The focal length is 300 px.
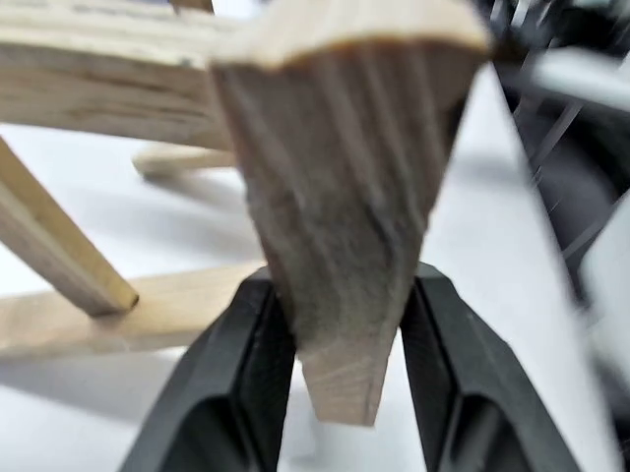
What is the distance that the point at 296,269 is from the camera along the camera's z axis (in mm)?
63

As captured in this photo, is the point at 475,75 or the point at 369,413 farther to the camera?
the point at 369,413

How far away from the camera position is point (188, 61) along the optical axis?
0.059 m

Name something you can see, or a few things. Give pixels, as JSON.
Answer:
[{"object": "crossbar", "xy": [60, 246]}]

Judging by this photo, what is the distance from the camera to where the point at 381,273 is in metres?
0.061

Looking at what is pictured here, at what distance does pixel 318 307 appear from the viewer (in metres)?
0.070

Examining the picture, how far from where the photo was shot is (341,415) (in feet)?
0.389

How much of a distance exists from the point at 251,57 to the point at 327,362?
0.249 feet

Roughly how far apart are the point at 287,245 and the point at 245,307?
1.8 cm

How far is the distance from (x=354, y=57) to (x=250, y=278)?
53mm

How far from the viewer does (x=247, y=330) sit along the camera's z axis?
60mm

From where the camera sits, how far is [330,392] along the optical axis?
0.336 ft

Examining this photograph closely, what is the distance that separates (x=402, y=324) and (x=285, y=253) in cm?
3.8

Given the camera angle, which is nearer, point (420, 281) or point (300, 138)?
point (300, 138)

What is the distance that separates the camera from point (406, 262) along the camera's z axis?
5.9 centimetres

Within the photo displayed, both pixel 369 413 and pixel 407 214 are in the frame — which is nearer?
pixel 407 214

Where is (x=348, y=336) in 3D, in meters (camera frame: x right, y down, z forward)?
(0.006, 0.022, 0.076)

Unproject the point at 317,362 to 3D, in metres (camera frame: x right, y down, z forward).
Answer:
(-0.002, 0.033, 0.087)
